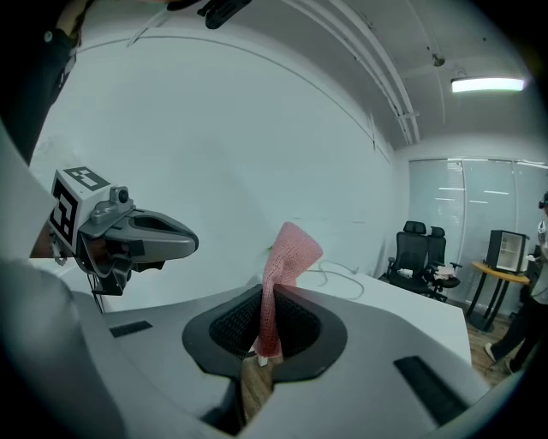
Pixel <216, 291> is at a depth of 0.563 m.
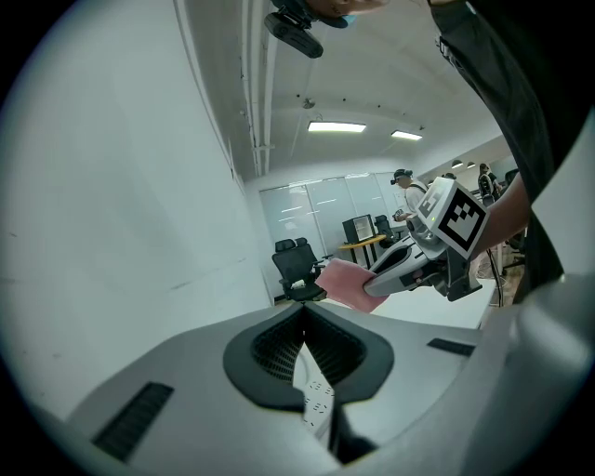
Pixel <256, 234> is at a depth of 2.750 m.
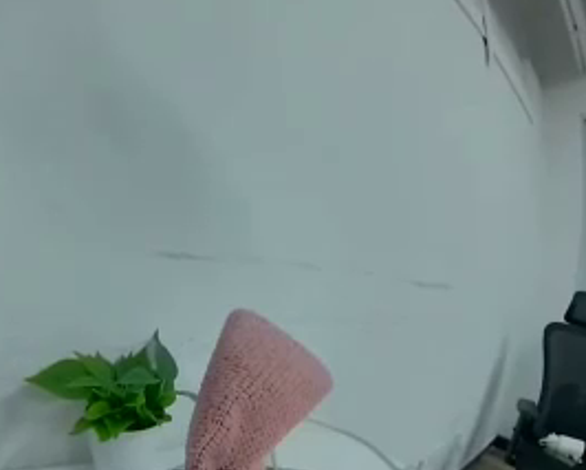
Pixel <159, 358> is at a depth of 0.411 m.
